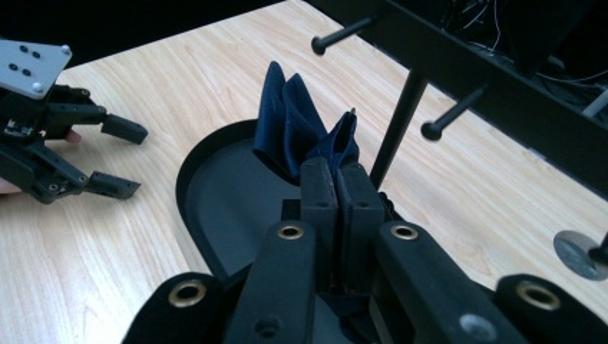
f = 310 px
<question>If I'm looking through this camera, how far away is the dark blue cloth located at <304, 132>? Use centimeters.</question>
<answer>Roughly 14.2 centimeters</answer>
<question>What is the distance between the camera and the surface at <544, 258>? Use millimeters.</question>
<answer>Roughly 288 millimeters</answer>
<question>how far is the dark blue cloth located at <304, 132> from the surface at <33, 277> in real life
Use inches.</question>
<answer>Roughly 10.6 inches</answer>
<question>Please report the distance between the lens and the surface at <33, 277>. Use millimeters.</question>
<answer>Roughly 253 millimeters</answer>
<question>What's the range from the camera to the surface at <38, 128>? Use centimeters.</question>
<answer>Roughly 25.3 centimeters</answer>
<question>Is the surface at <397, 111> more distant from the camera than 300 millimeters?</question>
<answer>No</answer>
